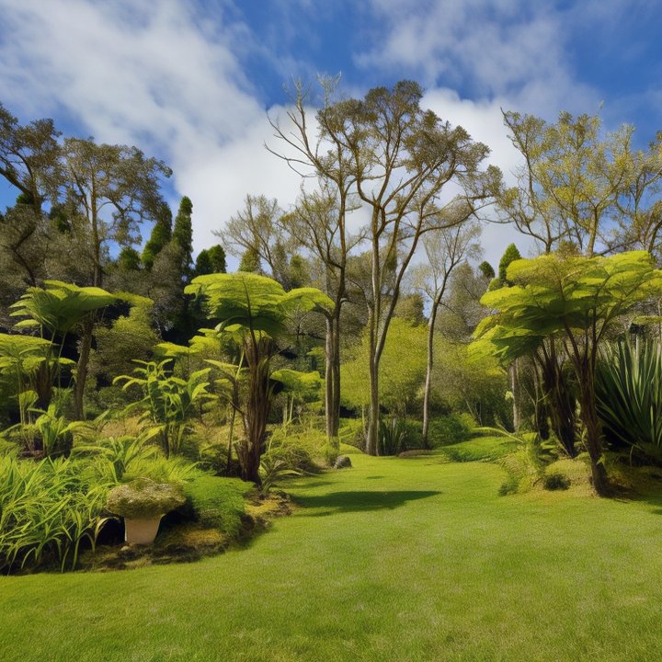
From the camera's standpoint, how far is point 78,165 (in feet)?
47.4

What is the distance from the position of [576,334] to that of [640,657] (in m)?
6.52

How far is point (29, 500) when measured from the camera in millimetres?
3699

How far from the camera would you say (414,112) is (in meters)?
14.2

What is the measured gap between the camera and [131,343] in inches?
732

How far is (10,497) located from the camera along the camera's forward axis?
381 cm

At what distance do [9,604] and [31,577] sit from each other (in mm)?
541

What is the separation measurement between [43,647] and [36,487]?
6.70 ft

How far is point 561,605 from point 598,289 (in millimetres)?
4060

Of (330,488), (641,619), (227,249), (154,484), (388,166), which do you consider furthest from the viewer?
(227,249)

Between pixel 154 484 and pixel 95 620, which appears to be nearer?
pixel 95 620

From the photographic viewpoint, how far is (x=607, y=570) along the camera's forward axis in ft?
10.1

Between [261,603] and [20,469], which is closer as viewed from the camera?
[261,603]

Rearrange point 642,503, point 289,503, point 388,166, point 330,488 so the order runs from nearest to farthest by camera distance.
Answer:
point 642,503 < point 289,503 < point 330,488 < point 388,166

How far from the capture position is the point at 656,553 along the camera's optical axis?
11.1ft

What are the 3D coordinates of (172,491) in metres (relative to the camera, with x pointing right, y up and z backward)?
(-1.39, -1.40, -4.01)

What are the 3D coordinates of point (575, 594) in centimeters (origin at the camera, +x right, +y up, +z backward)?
(145, -157, -273)

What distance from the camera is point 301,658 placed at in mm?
2139

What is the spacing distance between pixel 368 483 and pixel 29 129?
15816 mm

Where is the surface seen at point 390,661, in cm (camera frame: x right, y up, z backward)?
(27, -152, -211)

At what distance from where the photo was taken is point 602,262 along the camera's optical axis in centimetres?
532

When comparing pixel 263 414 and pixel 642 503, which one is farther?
pixel 263 414

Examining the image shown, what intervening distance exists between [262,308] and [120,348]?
13631mm
